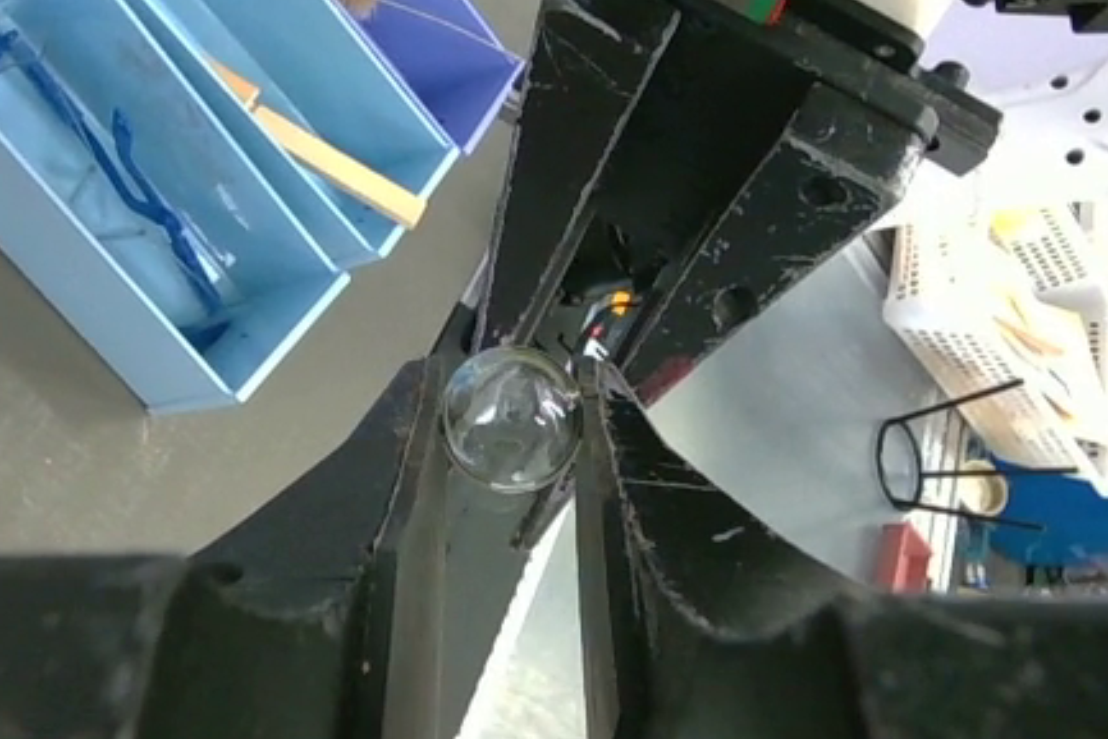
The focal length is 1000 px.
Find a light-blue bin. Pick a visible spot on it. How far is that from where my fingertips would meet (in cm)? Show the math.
Where the fingertips would meet: at (513, 386), depth: about 14.9 cm
Light-blue bin: at (8, 159), depth: about 33.9 cm
Forward = object depth - fingertip depth = 33.9 - 14.9 = 19.0 cm
Right of the fingertips: about -17.1 cm
Down from the fingertips: about -5.3 cm
Straight-line distance = sqrt(forward^2 + right^2 + down^2) = sqrt(19.0^2 + (-17.1)^2 + (-5.3)^2) = 26.1 cm
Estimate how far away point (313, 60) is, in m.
0.473
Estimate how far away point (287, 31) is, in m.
0.467
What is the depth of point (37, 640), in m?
0.033
